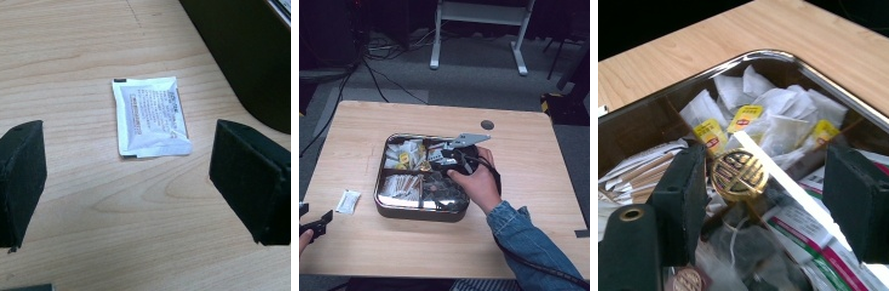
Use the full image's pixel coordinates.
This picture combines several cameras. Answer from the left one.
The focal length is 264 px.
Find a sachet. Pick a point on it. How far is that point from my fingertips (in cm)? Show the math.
Where the fingertips would meet: pixel (135, 150), depth ≈ 11.2 cm
Sachet: pixel (151, 115), depth ≈ 18.8 cm
Forward = object depth - fingertip depth = 18.8 - 11.2 = 7.6 cm
Right of the fingertips ≈ 1.9 cm
Down from the fingertips ≈ -2.3 cm
Straight-line distance = √(forward² + right² + down²) = √(7.6² + 1.9² + (-2.3)²) = 8.2 cm
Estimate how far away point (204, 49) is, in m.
0.239
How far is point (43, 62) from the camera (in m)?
0.211
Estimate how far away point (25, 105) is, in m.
0.189
